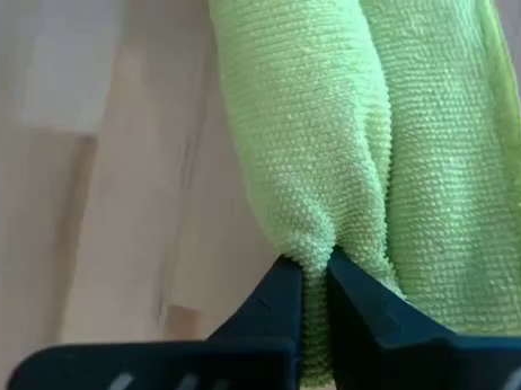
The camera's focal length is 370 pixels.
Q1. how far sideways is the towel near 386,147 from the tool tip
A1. right: 2.0 centimeters

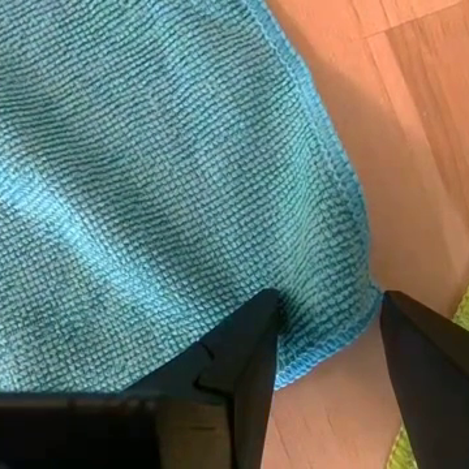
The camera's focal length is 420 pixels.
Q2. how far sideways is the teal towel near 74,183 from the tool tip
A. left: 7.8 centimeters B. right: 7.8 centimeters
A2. A

